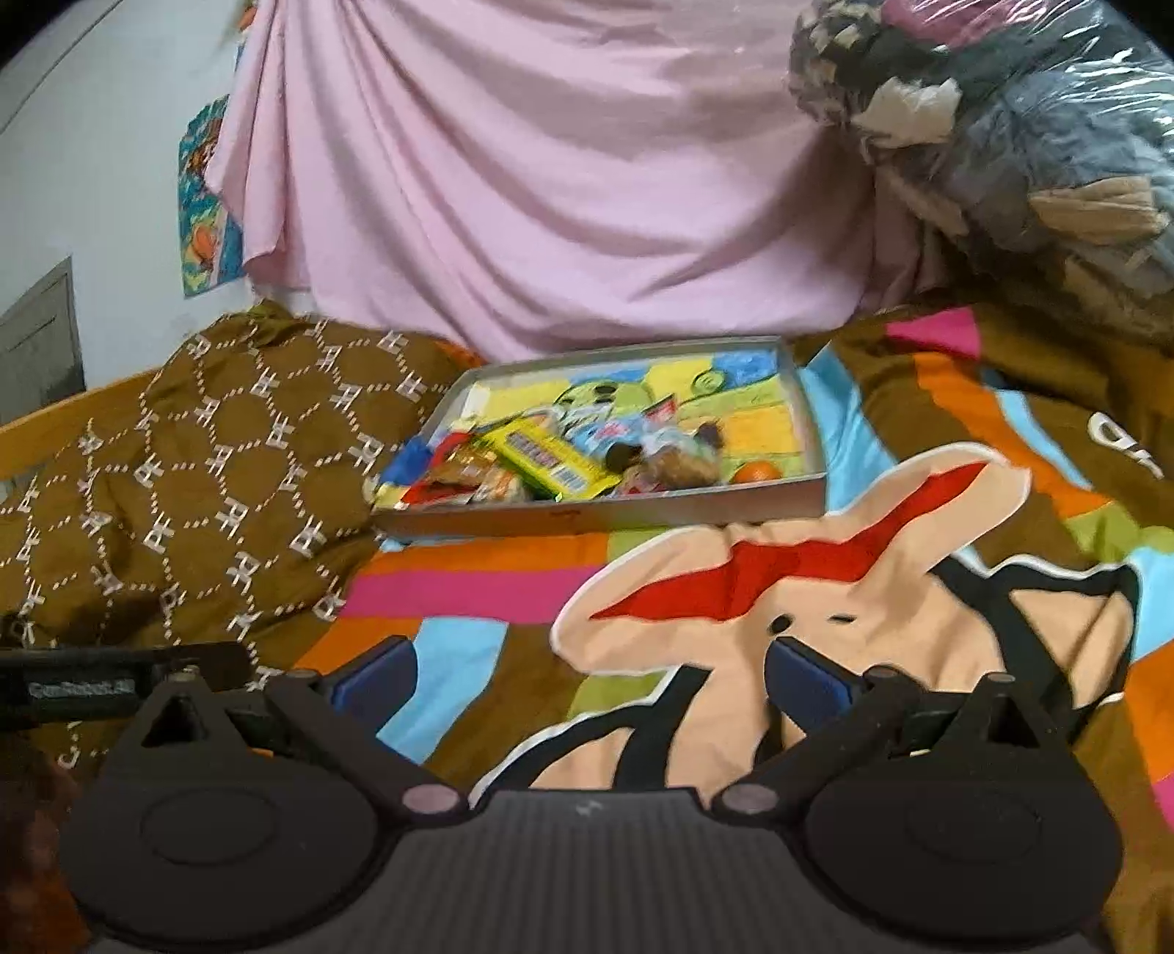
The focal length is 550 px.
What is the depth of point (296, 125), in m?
0.55
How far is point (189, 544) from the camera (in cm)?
37.5
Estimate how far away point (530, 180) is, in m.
0.58
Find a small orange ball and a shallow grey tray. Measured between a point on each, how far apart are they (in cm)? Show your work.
Small orange ball: at (752, 472), depth ≈ 36.0 cm
Shallow grey tray: at (792, 494), depth ≈ 34.7 cm
Offset in the image plane ≈ 2.9 cm
Depth offset = 36.0 - 34.7 = 1.3 cm
Distance = sqrt(offset in the image plane^2 + depth offset^2) = sqrt(2.9^2 + 1.3^2) = 3.2 cm
